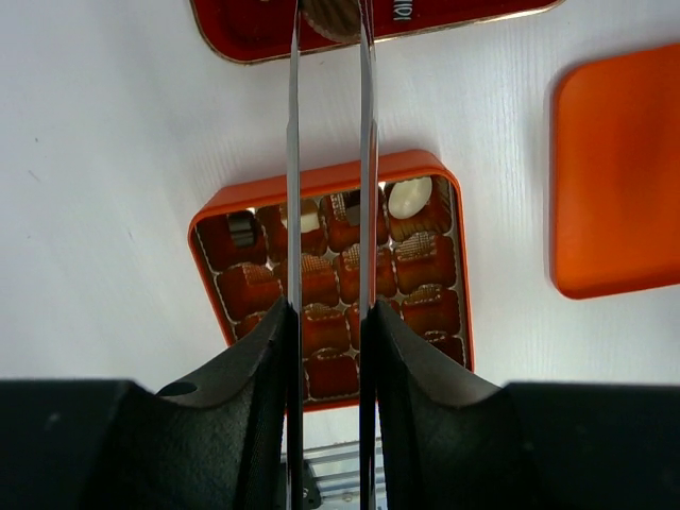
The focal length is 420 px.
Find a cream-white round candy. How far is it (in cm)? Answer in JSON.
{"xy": [409, 197], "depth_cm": 30.2}
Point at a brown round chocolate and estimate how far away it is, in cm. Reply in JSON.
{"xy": [332, 16], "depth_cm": 18.9}
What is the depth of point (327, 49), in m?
0.27
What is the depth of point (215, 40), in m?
0.26
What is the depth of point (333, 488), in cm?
46.7
